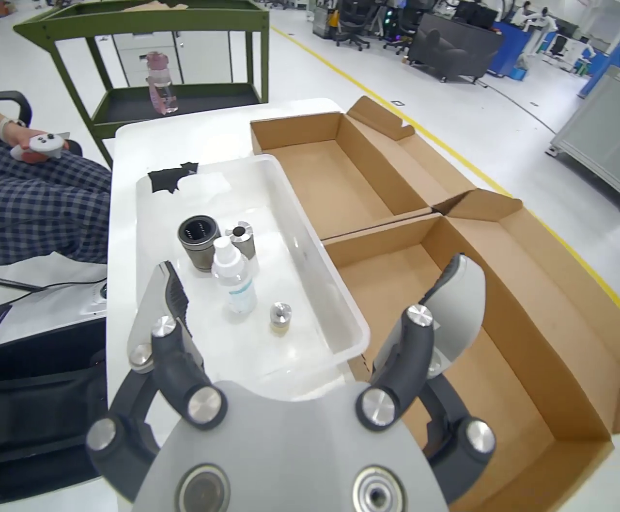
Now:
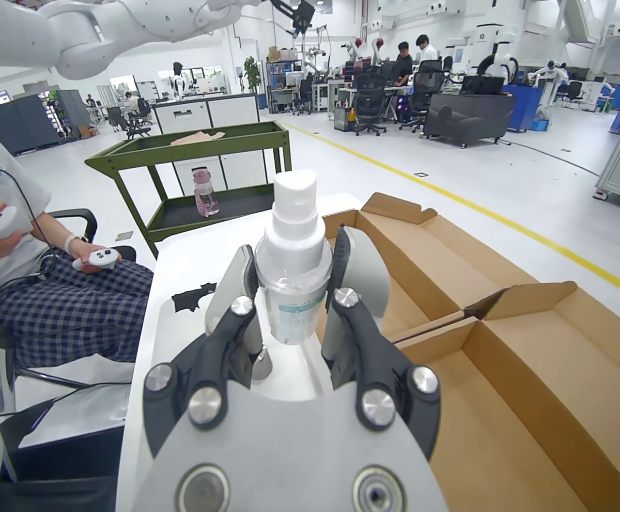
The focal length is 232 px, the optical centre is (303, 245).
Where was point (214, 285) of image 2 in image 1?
[195, 165]
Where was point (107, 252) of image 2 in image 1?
[50, 136]
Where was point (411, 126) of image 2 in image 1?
[396, 47]
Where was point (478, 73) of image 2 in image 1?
[474, 1]
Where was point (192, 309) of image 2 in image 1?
[170, 191]
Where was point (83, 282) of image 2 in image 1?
[26, 174]
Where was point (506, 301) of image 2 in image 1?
[467, 203]
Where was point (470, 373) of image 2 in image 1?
[426, 261]
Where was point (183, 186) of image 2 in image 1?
[129, 77]
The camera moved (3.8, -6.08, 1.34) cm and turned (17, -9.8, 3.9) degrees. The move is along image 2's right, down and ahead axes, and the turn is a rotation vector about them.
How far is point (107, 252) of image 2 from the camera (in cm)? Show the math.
In image 1: (50, 136)
Lens distortion: too large to triangulate
Depth ≈ 61.3 cm
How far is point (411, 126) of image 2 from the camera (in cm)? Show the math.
In image 1: (396, 47)
Lens distortion: too large to triangulate
Depth ≈ 416.6 cm
